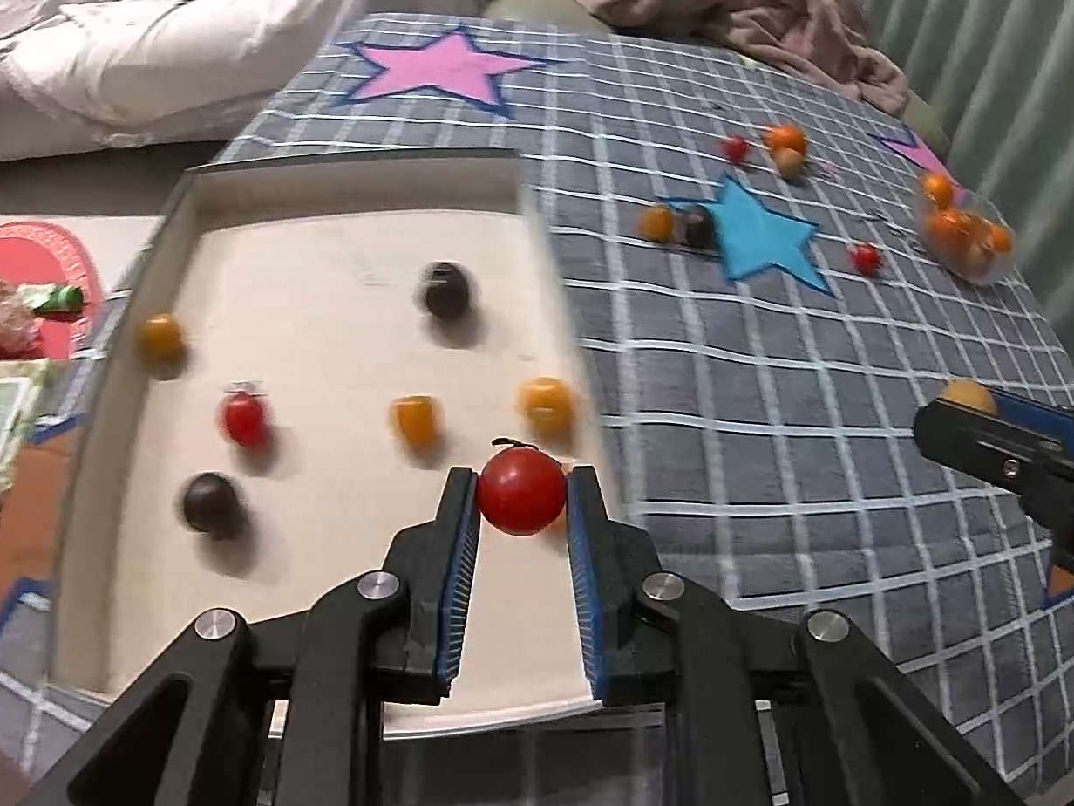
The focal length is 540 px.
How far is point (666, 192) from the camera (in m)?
0.36
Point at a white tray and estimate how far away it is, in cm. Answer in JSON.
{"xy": [360, 185], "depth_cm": 30.3}
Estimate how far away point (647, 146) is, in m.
0.40
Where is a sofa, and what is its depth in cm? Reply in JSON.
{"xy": [168, 11], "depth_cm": 86.9}
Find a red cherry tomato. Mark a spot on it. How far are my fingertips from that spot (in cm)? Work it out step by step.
Where the fingertips would meet: pixel (522, 485), depth ≈ 13.1 cm
Red cherry tomato: pixel (522, 492), depth ≈ 11.1 cm
Ahead = object depth − fingertip depth = 11.1 − 13.1 = -2.0 cm
Right of the fingertips ≈ 0.0 cm
Down from the fingertips ≈ -0.4 cm
Total distance = √(ahead² + right² + down²) = √((-2.0)² + 0.0² + (-0.4)²) = 2.0 cm
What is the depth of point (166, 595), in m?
0.16
